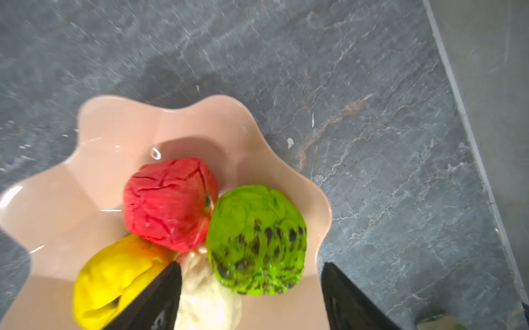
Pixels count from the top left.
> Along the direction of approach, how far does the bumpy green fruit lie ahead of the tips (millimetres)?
18 millimeters
